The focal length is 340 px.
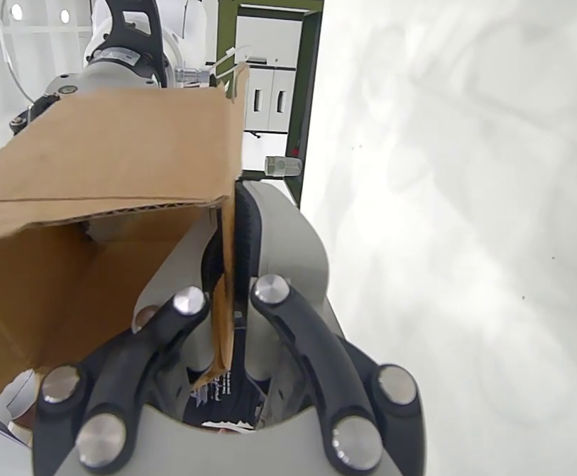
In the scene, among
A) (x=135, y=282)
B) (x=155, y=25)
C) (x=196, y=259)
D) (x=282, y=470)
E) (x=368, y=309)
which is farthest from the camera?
(x=368, y=309)

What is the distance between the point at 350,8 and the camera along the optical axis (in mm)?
429

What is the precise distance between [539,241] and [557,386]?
0.251 ft

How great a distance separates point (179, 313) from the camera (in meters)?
0.080

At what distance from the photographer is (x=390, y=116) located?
350mm

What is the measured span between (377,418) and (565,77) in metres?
0.203

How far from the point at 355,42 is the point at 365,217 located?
221 mm

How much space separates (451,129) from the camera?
267 millimetres

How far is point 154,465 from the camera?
0.181 ft

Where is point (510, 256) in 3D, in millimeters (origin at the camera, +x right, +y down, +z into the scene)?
(135, 12, 220)

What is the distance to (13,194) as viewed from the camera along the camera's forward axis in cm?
8.7

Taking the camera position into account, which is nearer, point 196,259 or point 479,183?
point 196,259

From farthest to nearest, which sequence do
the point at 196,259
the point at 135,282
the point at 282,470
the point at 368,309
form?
the point at 368,309, the point at 135,282, the point at 196,259, the point at 282,470

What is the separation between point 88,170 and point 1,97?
563.9 cm

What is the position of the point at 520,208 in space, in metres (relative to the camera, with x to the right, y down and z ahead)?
(0.136, -0.017, 0.211)

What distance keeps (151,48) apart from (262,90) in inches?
66.11

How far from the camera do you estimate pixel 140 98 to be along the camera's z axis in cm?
14.2

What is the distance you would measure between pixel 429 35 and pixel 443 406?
305 mm

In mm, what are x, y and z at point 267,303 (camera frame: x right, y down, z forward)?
(-6, 17, 85)

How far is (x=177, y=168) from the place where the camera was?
4.03 inches

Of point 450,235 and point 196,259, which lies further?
point 450,235

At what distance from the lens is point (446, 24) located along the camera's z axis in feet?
0.860

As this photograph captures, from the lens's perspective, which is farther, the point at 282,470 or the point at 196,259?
the point at 196,259
